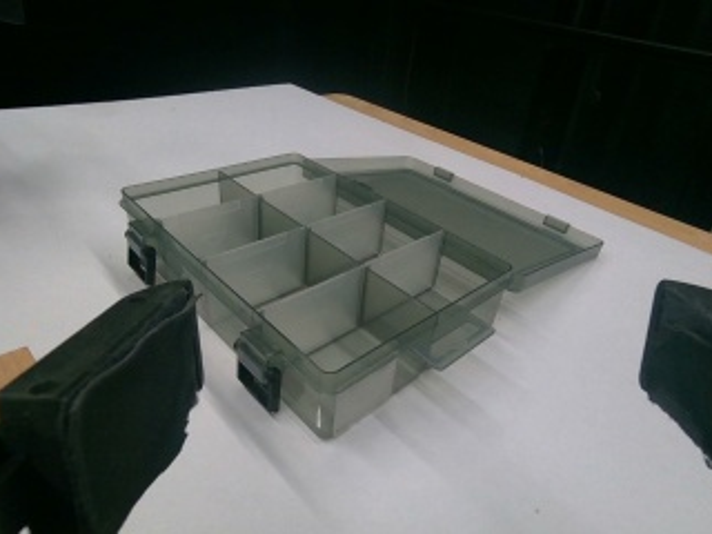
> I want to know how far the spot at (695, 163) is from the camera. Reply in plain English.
Depth: 166.2 cm.
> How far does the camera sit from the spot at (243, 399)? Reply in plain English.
Looks like 22.2 cm.
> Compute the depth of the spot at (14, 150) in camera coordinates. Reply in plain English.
The spot at (14, 150) sits about 42.6 cm away.
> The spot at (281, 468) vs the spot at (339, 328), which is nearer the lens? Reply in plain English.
Should be the spot at (281, 468).
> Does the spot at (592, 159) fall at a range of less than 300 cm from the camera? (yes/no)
yes
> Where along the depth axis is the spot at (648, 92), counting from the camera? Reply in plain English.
The spot at (648, 92) sits about 172.6 cm away.
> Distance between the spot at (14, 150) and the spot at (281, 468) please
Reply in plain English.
Looks like 39.4 cm.
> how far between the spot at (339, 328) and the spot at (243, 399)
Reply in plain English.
6.0 cm or so.
